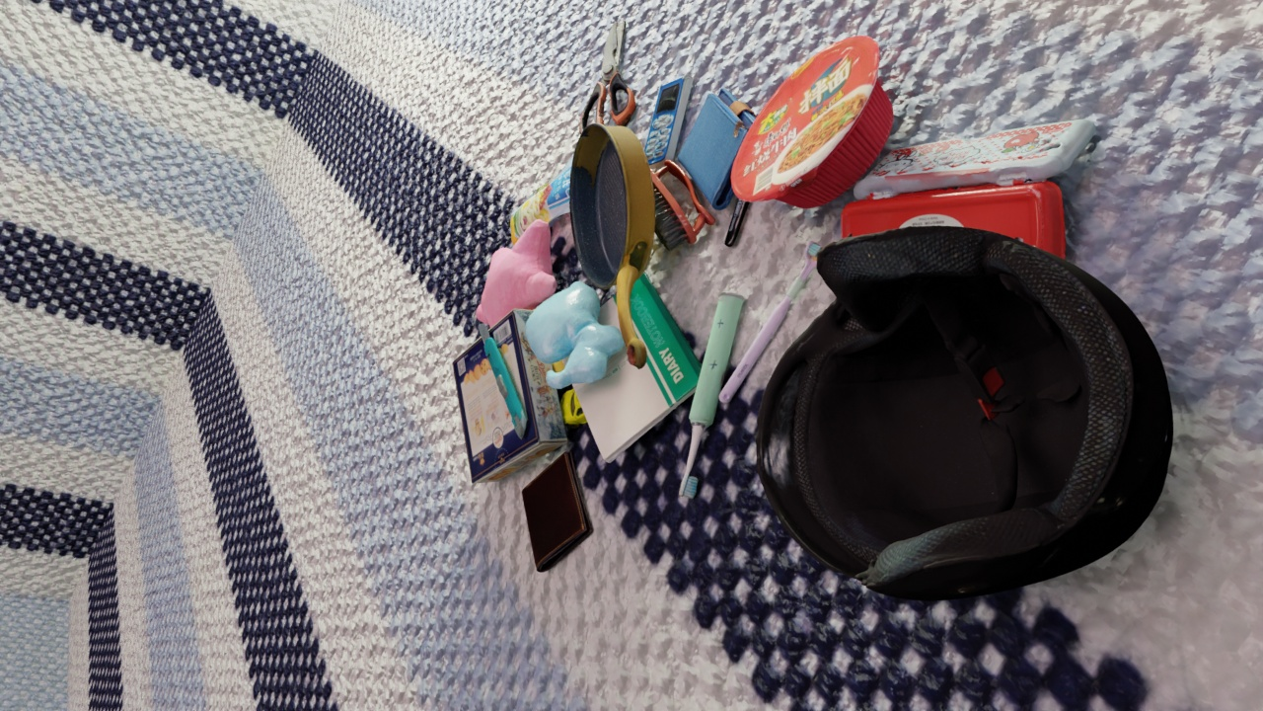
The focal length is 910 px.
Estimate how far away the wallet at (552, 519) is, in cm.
110.8
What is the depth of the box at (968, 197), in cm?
77.0
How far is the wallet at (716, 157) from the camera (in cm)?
104.4
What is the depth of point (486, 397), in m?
1.169
